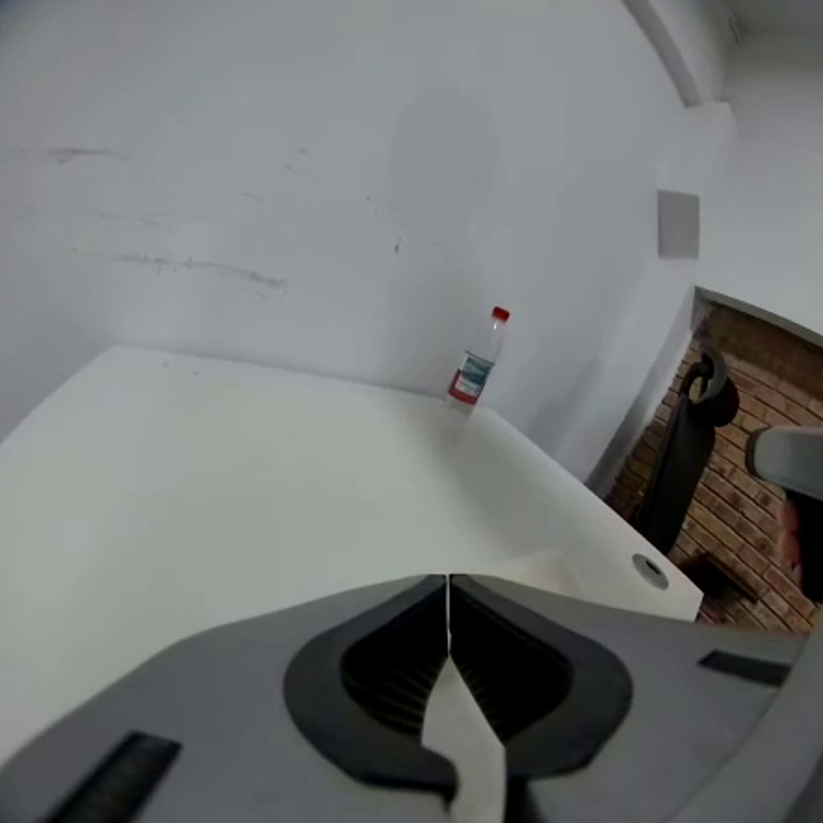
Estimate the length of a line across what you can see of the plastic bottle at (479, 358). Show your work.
Actual size ≈ 19.8 cm
Edge pixels: (459, 402), (503, 309)
Size in pixels = √((503 − 459)² + (402 − 309)²) = 103 px
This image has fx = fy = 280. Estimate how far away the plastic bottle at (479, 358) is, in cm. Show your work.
Distance from the camera = focal length × actual size ÷ size in pixels = 280 × 19.8 ÷ 103 = 53.8 cm
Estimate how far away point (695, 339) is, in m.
0.848
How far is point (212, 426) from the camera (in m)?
0.256
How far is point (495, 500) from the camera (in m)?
0.356
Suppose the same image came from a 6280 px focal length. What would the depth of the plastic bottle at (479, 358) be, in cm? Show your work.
Distance from the camera = focal length × actual size ÷ size in pixels = 6280 × 19.8 ÷ 103 = 1207.2 cm
